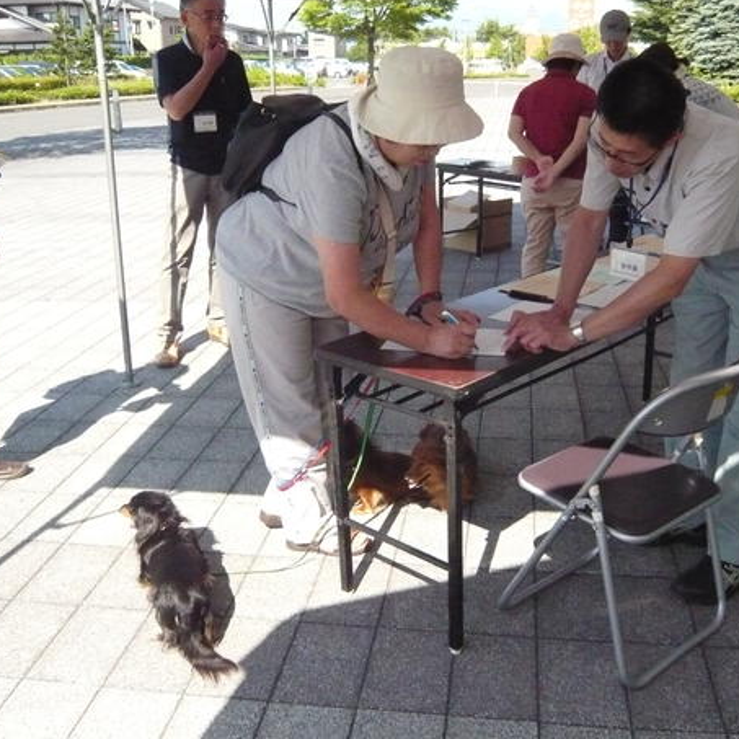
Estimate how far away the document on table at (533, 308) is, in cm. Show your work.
Opposite edges: (494, 313), (592, 312)
Real span ≈ 30.8 cm
Span in the image = √((592 - 494)² + (313 - 312)²) = 98 px
Focal length ≈ 830 px
Depth = focal length × real span / span in the image = 830 × 30.8 / 98 = 260.9 cm
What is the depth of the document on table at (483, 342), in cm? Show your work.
Opposite edges: (384, 342), (507, 348)
Real span ≈ 34.1 cm
Span in the image = √((507 - 384)² + (348 - 342)²) = 123 px
Depth = focal length × real span / span in the image = 830 × 34.1 / 123 = 230.1 cm
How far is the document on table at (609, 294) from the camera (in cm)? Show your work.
Opposite edges: (585, 306), (631, 281)
Real span ≈ 17.1 cm
Span in the image = √((631 - 585)² + (306 - 281)²) = 52 px
Depth = focal length × real span / span in the image = 830 × 17.1 / 52 = 272.9 cm
